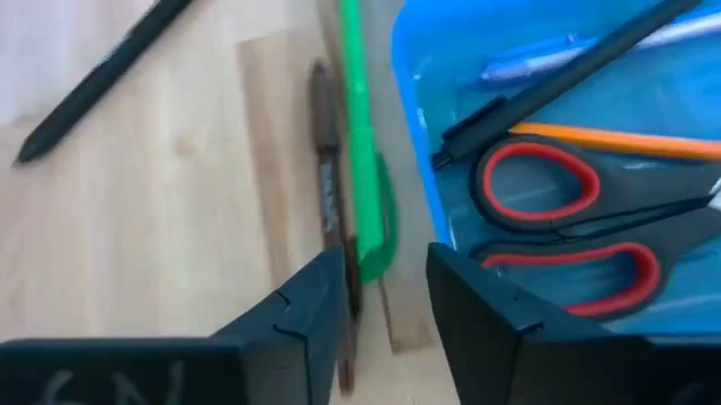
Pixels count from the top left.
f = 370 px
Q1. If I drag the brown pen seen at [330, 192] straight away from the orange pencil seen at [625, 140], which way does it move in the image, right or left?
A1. left

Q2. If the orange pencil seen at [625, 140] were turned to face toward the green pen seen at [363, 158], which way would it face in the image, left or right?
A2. left

